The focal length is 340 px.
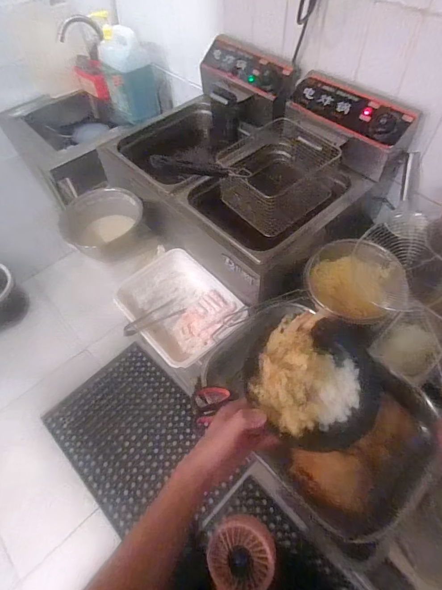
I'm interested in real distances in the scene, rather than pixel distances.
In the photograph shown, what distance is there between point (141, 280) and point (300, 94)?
543mm

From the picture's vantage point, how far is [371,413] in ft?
1.87

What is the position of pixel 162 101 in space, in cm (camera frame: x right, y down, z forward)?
(-20.4, -67.2, 117.9)

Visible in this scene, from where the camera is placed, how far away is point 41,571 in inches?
44.70

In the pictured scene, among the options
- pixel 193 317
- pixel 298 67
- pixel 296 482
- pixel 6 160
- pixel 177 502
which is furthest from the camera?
pixel 6 160

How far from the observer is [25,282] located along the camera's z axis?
1758 millimetres

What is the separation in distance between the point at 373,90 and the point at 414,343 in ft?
1.71

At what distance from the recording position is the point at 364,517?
494mm

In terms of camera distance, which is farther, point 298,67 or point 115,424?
point 115,424

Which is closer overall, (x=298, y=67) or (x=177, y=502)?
(x=177, y=502)

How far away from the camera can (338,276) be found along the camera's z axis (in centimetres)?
69.9

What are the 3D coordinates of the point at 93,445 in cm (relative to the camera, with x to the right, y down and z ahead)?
(-51.3, 60.4, 135.8)

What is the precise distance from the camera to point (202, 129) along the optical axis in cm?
92.4

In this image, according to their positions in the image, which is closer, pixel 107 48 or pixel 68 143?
pixel 107 48

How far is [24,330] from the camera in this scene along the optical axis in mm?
1714

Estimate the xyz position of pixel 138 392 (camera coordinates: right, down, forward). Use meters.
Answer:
(-0.364, 0.428, 1.487)

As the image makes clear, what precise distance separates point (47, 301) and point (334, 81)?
163.7cm

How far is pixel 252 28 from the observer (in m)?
0.82

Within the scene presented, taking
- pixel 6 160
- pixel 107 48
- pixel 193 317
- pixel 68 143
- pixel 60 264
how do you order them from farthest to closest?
pixel 60 264, pixel 6 160, pixel 68 143, pixel 107 48, pixel 193 317

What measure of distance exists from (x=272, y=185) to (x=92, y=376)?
1.17 m

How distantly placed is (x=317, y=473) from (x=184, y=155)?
0.80m

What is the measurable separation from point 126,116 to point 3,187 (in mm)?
860

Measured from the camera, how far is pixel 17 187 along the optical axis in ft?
5.48
